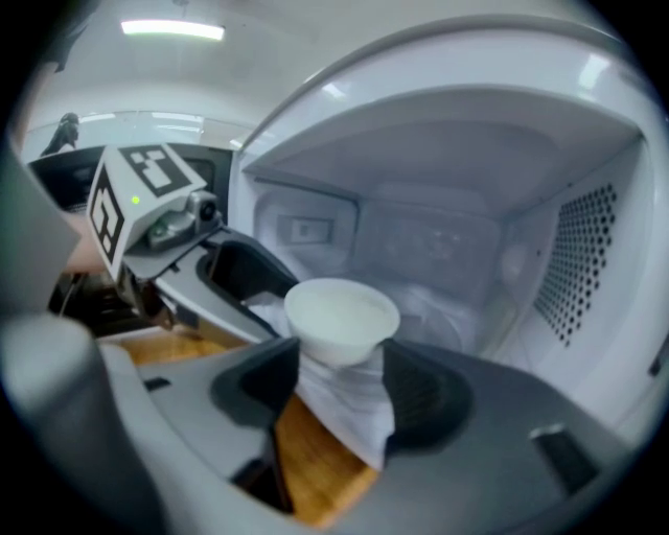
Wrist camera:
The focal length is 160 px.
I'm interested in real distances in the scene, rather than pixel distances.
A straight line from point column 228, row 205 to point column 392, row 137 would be 0.203 m long.
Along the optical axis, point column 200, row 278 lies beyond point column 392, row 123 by 0.032 m.
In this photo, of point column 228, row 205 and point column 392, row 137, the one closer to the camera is point column 392, row 137.
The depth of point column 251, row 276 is 0.156 m.
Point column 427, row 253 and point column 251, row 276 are 0.292 m apart.
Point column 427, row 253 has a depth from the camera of 0.277 m.
